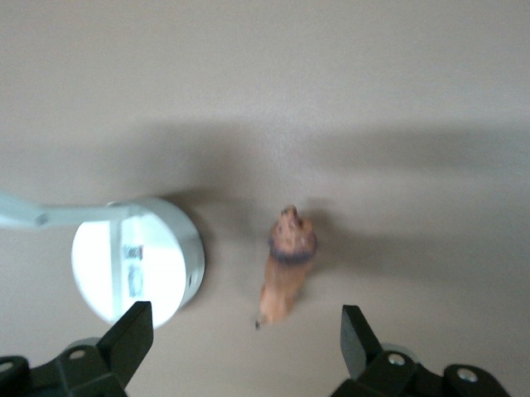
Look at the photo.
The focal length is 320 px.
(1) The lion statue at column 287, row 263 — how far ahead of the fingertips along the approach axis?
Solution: About 4.3 centimetres
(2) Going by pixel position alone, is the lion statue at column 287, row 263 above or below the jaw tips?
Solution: Above
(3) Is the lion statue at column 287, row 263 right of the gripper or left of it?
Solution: Right
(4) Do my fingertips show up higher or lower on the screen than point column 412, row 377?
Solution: Higher
